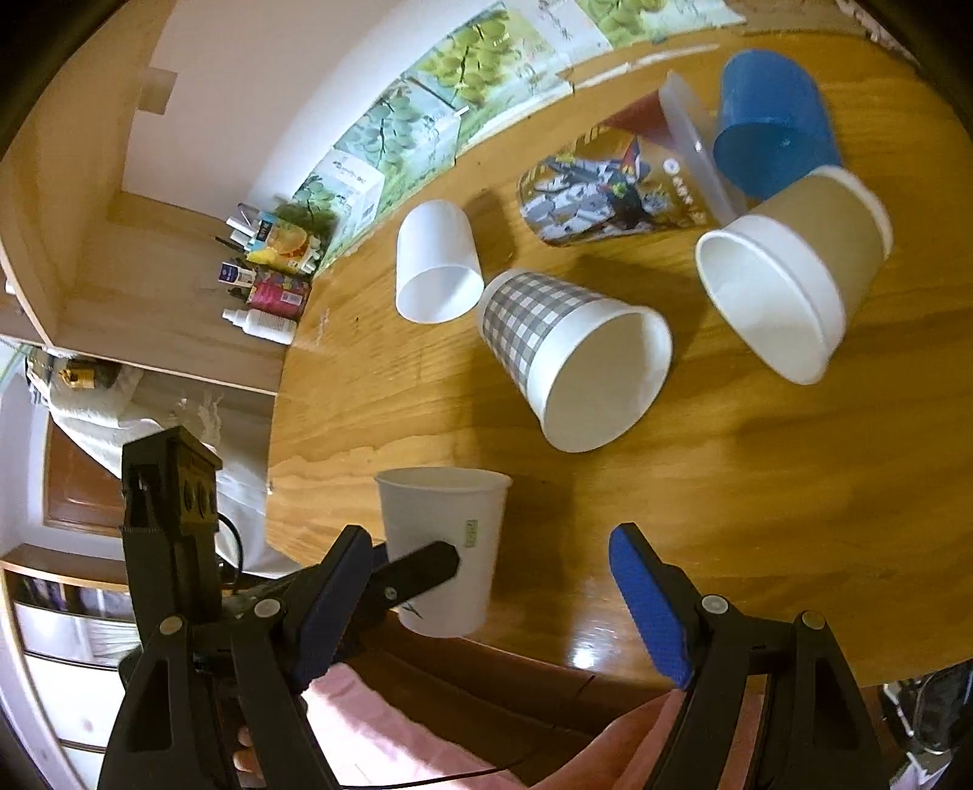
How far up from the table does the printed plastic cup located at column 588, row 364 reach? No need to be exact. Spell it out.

Seven centimetres

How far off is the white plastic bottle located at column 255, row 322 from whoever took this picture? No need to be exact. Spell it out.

Fifty centimetres

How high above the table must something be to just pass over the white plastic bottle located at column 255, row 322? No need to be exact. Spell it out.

Eleven centimetres

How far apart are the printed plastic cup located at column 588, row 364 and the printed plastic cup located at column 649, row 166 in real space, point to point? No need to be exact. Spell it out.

Nine centimetres

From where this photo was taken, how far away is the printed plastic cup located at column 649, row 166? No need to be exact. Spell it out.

Twelve centimetres

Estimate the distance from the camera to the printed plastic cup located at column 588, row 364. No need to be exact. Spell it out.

Fourteen centimetres

